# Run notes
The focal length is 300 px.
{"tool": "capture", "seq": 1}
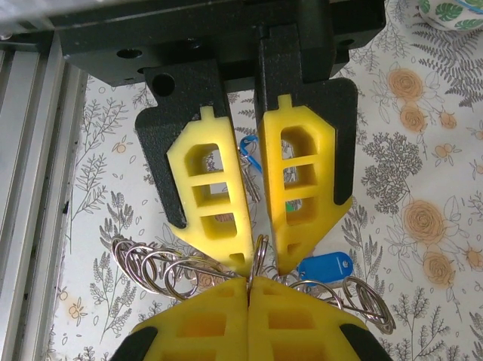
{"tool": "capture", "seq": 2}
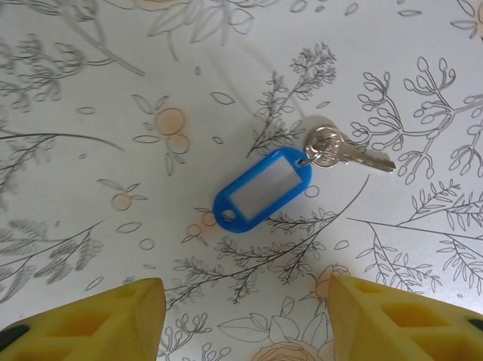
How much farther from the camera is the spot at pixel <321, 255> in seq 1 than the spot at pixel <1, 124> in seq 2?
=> 11.4 centimetres
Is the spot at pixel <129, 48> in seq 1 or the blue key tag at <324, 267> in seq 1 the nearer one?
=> The spot at pixel <129, 48> in seq 1
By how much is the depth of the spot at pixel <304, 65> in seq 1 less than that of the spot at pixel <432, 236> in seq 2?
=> 5.7 centimetres
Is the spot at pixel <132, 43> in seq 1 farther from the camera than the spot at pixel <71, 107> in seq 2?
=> No
